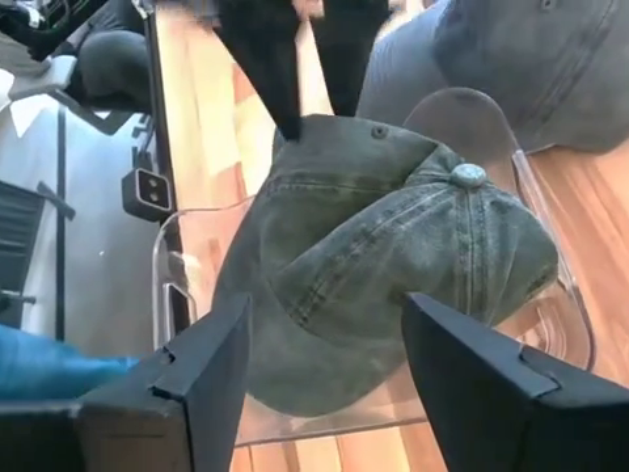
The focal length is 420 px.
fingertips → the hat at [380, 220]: 11.5 centimeters
